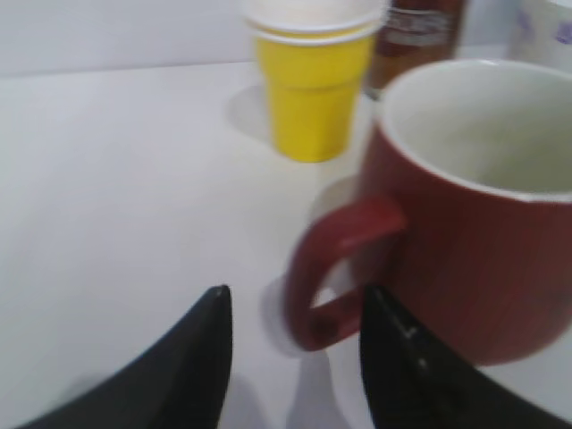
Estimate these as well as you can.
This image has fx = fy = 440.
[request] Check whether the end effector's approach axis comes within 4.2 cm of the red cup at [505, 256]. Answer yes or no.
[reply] No
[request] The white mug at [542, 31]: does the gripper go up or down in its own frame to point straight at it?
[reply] Move the gripper up.
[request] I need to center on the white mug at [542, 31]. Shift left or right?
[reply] The answer is right.
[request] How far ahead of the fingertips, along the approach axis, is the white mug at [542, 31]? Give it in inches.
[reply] Around 4.1 in forward.
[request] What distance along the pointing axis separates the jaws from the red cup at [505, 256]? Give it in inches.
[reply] Something like 0.2 in.
